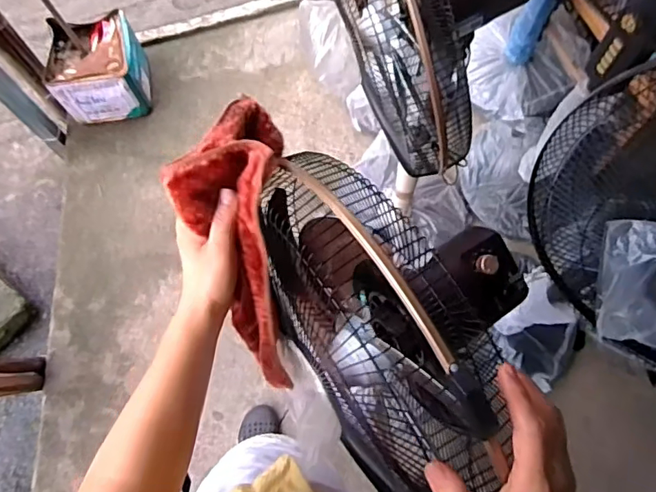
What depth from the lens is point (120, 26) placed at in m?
1.493

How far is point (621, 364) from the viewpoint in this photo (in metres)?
1.394

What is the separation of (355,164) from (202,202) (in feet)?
3.991

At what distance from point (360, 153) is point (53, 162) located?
1.231m

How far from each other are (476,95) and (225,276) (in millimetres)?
1372

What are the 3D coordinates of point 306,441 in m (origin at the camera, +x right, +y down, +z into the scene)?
(-0.022, 0.202, 0.536)

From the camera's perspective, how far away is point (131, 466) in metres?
0.404

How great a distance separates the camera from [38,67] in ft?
4.747

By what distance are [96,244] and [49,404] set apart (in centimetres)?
44.6

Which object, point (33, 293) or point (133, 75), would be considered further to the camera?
point (33, 293)

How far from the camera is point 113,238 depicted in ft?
4.909

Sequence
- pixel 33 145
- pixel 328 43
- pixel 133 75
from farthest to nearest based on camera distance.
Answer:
pixel 33 145, pixel 133 75, pixel 328 43

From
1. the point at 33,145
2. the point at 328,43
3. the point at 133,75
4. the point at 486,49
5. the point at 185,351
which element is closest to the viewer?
the point at 185,351

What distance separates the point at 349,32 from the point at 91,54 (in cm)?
111.1

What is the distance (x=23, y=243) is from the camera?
71.92 inches

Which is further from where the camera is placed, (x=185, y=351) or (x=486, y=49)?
(x=486, y=49)

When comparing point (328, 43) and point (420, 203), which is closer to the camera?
point (328, 43)

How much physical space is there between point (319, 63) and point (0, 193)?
1.748 meters

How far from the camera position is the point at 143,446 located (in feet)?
1.349

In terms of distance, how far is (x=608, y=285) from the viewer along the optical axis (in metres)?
0.516

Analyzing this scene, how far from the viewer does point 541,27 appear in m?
1.448

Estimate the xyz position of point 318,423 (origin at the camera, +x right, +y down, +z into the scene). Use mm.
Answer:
(-10, 176, 513)

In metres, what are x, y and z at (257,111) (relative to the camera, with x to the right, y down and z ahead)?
(-0.064, -0.122, 0.473)
